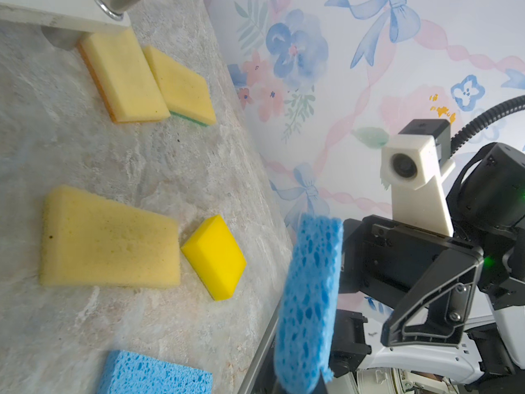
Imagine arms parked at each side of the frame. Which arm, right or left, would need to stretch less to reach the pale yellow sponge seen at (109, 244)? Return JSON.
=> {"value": "left"}
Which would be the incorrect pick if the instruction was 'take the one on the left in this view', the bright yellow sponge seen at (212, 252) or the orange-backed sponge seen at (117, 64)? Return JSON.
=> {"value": "the bright yellow sponge"}
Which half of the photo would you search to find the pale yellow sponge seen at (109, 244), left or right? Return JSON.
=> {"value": "left"}
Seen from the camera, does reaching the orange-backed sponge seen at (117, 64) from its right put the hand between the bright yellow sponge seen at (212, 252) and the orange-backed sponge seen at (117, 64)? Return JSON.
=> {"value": "yes"}
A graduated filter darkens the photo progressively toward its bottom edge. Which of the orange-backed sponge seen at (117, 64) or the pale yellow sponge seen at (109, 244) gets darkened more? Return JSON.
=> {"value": "the pale yellow sponge"}
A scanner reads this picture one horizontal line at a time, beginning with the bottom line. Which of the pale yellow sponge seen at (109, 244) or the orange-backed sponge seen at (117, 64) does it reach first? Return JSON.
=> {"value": "the pale yellow sponge"}
